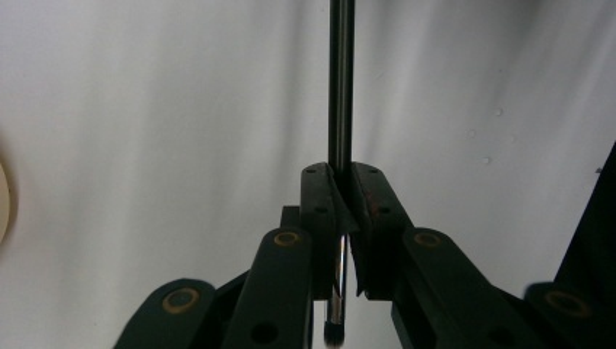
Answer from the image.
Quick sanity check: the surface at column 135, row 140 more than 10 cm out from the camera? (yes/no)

yes

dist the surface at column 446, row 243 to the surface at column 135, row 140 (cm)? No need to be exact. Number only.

14

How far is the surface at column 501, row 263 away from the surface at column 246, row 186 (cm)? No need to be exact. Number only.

13

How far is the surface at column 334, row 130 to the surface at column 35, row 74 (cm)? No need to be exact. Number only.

14

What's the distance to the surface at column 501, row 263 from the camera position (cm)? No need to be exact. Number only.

16

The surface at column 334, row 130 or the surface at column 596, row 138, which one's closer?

surface at column 334, row 130

